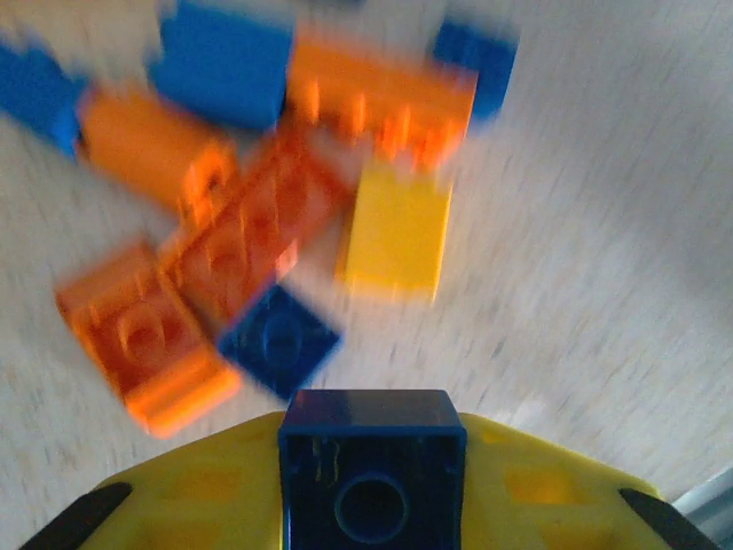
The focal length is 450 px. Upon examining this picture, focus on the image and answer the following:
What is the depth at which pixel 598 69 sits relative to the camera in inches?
7.91

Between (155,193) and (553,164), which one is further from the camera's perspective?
(553,164)

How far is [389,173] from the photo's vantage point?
148 millimetres

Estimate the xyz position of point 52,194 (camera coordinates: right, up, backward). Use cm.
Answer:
(-11.2, 2.9, -15.8)

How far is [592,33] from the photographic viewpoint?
0.201m

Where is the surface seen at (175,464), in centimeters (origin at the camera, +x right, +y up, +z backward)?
(-2.9, -2.9, -6.8)

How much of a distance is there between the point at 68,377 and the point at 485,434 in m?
0.148

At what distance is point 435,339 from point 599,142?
117 millimetres

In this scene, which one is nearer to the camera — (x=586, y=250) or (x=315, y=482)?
(x=315, y=482)

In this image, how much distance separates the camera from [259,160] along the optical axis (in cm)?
14.9

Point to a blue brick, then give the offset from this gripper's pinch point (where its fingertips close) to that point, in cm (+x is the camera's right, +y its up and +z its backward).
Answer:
(372,487), offset (0.0, -0.2, 1.7)

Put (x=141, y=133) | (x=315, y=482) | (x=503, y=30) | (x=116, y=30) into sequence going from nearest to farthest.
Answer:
(x=315, y=482) < (x=141, y=133) < (x=116, y=30) < (x=503, y=30)

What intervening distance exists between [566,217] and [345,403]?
15.1cm

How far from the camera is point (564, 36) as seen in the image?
0.651 feet

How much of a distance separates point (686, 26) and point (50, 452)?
323mm

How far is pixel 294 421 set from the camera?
76 millimetres

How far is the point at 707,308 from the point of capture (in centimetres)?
20.5

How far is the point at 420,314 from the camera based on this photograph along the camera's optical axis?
180 mm
